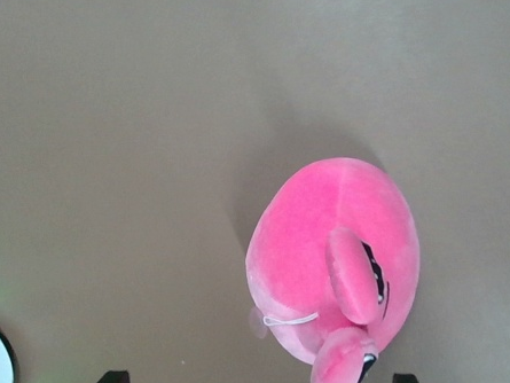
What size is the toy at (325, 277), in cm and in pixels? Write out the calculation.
Real span ≈ 15.2 cm
Opposite edges: (279, 341), (394, 185)
Apparent span = √((394 - 279)² + (341 - 185)²) = 194 px
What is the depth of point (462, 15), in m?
0.373
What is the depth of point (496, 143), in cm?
38.6
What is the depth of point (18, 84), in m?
0.468
